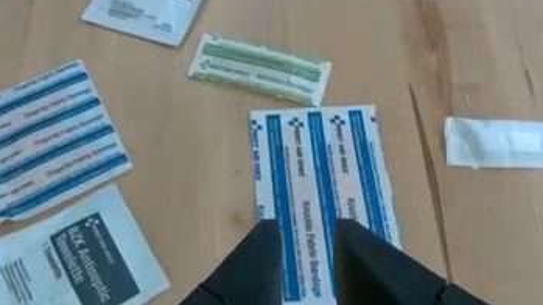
If the small pale strip @ (515, 142) and the green-striped strip @ (260, 67) exchange spots in this image, where does the green-striped strip @ (260, 67) sit relative to the small pale strip @ (515, 142), right or left?
(A) right (B) left
(A)
Suppose a gust pushed the blue-striped strip @ (310, 201) rightward in the camera's view. Would that bring it nearer to the small pale strip @ (515, 142) side to side?
(A) no (B) yes
(B)
If this photo were flipped upside down, would the small pale strip @ (515, 142) appear above the green-striped strip @ (260, 67)?
(A) no (B) yes
(B)
Scanning this photo from bottom to top, which of the blue-striped strip @ (310, 201) or the small pale strip @ (515, 142) do you reach last?
(A) the blue-striped strip (B) the small pale strip
(B)
